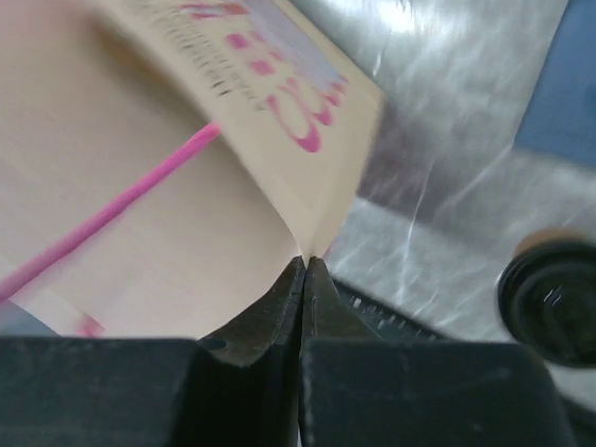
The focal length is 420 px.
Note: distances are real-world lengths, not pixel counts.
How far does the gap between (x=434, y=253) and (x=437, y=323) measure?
7.0 cm

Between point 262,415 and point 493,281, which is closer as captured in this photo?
point 262,415

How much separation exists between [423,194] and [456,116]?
0.238ft

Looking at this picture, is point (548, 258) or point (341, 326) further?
point (548, 258)

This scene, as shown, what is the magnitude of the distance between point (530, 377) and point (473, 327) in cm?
38.9

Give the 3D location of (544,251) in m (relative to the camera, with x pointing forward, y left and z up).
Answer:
(0.254, -0.156, -0.018)

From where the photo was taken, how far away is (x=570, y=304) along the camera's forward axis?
25.0cm

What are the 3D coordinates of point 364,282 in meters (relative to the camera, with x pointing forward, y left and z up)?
(0.419, -0.067, -0.059)

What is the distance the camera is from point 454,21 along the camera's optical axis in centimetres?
32.7

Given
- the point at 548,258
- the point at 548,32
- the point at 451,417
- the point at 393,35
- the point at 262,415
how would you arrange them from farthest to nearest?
the point at 393,35, the point at 548,32, the point at 548,258, the point at 262,415, the point at 451,417

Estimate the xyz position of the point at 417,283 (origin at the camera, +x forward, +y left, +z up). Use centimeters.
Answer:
(39.5, -11.5, -5.7)

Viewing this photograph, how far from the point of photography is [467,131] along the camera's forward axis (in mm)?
343

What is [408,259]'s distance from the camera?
1.290ft

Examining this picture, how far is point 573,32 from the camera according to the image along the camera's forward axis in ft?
0.94

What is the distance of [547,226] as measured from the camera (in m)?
0.33

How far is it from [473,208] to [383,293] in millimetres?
121

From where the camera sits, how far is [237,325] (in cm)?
8.8

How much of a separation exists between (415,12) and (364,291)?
260 mm

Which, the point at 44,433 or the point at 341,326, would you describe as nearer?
the point at 44,433

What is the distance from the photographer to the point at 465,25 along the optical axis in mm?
324

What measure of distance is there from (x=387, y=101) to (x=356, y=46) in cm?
5.7

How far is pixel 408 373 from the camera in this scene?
32mm

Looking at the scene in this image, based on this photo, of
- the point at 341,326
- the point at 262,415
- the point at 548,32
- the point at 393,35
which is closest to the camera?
the point at 262,415
